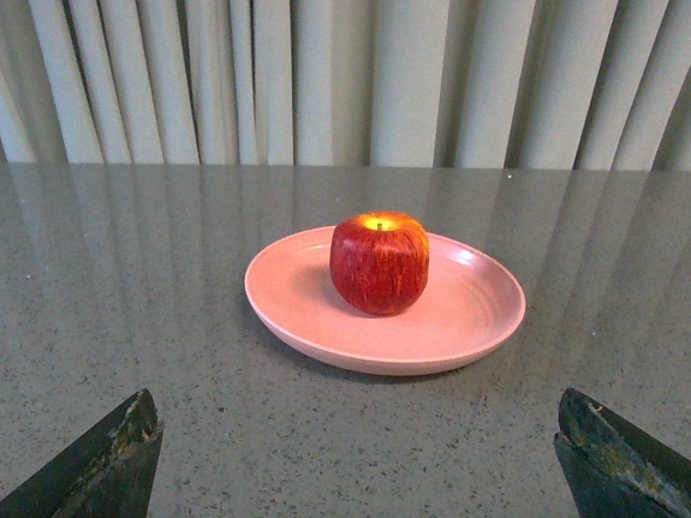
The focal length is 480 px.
> check: width of the apple < 43 millimeters? (yes/no)
No
> Distance of the apple from the lens?
~308 millimeters
